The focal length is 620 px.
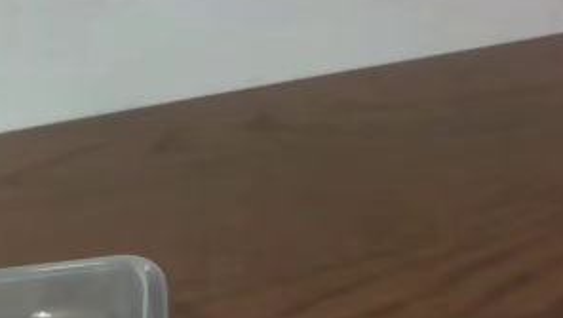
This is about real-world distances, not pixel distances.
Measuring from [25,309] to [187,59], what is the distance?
387mm

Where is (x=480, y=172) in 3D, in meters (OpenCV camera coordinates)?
(0.134, 0.010, 0.456)

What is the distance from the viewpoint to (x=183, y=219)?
431 mm

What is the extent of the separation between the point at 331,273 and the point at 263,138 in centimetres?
18.7

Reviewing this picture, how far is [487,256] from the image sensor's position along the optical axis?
375 millimetres

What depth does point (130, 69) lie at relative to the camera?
1.936 ft

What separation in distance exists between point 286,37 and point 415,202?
251 millimetres

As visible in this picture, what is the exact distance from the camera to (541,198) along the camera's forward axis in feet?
1.385

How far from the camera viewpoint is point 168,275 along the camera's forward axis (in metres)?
0.376

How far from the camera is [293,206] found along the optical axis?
1.429 ft

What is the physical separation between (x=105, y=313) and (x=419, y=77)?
43.6 centimetres

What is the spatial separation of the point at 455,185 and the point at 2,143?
404mm

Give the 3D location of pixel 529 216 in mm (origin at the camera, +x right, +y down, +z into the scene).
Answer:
(148, 36, 406)

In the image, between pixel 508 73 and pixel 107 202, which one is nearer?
pixel 107 202

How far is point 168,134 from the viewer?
551mm

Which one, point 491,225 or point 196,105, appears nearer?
point 491,225

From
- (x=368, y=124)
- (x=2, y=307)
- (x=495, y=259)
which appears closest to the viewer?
(x=2, y=307)

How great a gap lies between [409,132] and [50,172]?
29.8cm

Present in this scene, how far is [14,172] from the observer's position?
512 mm

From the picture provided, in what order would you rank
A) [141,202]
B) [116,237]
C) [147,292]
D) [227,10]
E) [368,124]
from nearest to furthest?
[147,292], [116,237], [141,202], [368,124], [227,10]

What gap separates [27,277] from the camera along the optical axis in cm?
24.1

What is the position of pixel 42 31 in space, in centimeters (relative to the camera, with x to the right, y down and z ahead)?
(-22.1, -11.9, 55.4)
